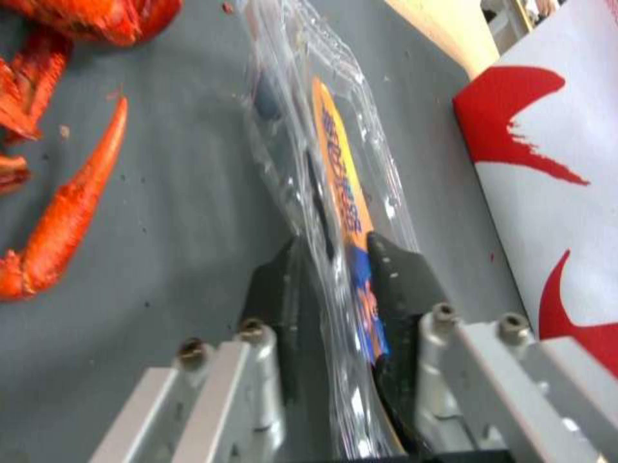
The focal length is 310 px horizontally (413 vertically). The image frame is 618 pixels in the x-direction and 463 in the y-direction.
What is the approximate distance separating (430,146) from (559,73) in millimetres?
125

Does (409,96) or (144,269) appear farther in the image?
(409,96)

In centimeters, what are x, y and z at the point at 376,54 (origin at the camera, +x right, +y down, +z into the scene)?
(6.4, -12.7, 29.7)

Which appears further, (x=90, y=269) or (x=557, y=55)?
(x=557, y=55)

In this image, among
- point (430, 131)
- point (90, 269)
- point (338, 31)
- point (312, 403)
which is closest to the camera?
point (90, 269)

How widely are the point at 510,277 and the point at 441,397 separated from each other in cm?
30.3

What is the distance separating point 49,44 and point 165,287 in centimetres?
7.6

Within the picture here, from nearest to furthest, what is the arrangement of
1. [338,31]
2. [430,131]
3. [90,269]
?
[90,269], [338,31], [430,131]

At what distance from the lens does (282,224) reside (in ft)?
0.54

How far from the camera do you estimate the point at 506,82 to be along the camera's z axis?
331mm

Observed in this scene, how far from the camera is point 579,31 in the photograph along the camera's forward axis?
0.932 ft

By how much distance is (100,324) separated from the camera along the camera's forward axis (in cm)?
10.6

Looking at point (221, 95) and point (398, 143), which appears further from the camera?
point (398, 143)

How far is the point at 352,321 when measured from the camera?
13.1cm

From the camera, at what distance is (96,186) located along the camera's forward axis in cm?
10.0

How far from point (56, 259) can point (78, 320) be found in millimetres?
19

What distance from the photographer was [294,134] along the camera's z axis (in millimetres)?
149

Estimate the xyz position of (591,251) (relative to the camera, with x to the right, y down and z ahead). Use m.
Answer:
(0.245, 0.012, 0.270)

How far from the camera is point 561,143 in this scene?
28.6cm

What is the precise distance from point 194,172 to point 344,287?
0.260ft

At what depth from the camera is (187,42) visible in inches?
6.42

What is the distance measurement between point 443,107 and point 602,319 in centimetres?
21.5

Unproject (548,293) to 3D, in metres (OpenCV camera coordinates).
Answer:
(0.230, 0.044, 0.298)
